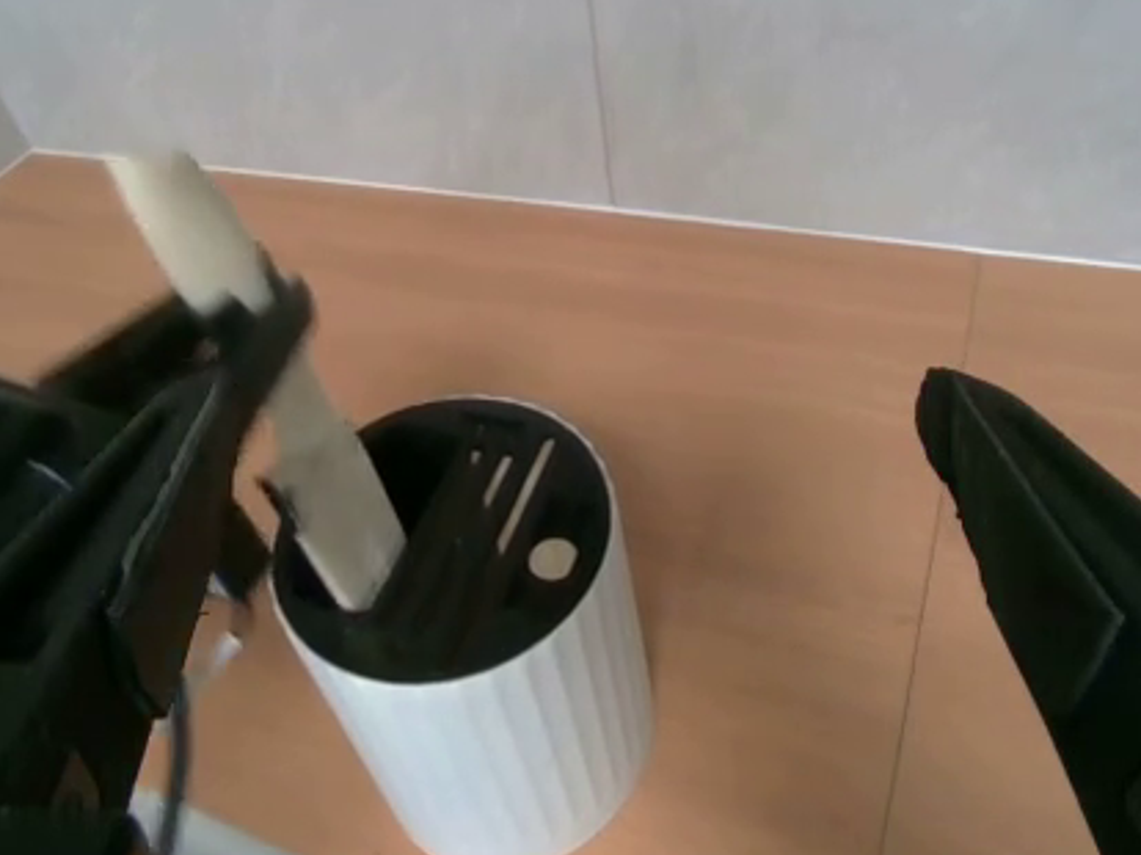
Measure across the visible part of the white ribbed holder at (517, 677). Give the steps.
Real span ≈ 14.3 cm
Edges: (366, 765), (636, 609)
Span in pixels = sqrt((636 - 366)^2 + (765 - 609)^2) = 312 px
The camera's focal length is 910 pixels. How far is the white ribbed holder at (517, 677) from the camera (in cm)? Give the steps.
Distance = focal length * real span / span in pixels = 910 * 14.3 / 312 = 41.7 cm
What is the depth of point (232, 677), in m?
0.58
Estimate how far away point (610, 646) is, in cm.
39.6
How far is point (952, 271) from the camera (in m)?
0.73
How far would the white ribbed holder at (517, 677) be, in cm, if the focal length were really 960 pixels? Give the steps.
Distance = focal length * real span / span in pixels = 960 * 14.3 / 312 = 44.0 cm
